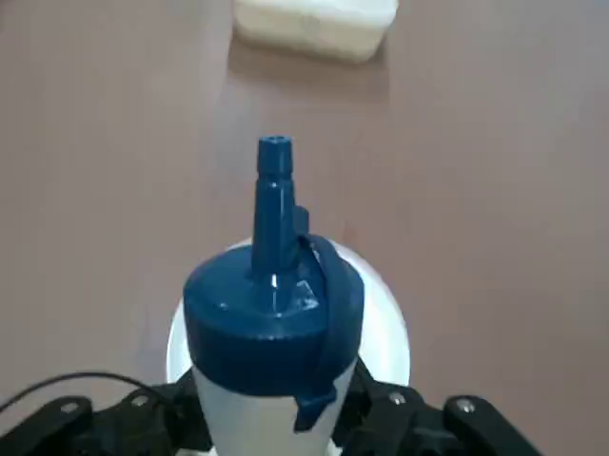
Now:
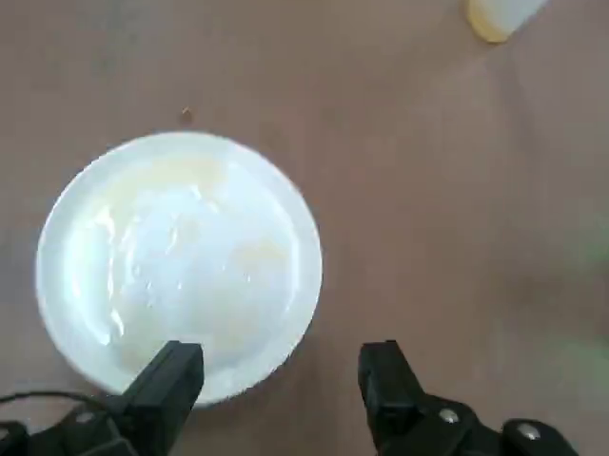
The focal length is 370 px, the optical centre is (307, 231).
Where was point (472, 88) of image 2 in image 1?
[532, 166]
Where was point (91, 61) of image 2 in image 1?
[206, 193]
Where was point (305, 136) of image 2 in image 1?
[378, 229]
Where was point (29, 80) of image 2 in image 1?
[165, 214]
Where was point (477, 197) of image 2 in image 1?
[562, 267]
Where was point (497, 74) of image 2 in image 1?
[555, 150]
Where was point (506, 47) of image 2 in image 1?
[559, 124]
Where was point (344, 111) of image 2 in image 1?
[411, 204]
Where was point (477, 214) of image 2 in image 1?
[566, 285]
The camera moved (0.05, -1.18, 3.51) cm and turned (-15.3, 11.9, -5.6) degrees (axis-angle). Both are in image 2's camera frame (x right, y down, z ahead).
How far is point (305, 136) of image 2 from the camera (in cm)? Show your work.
Match in image 1: (378, 229)
Lens distortion: small
Corrected for the turn = (378, 229) rotated by (15.3, -11.9, 5.6) degrees = (306, 132)
Disparity in y = 132 - 136 = -4 px, too small to triangulate
Estimated depth ≈ 32.5 cm
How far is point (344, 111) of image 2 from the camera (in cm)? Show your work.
Match in image 1: (411, 204)
Lens distortion: small
Corrected for the turn = (411, 204) rotated by (15.3, -11.9, 5.6) degrees = (342, 110)
Disparity in x = 342 - 344 = -2 px, too small to triangulate
Estimated depth ≈ 34.7 cm
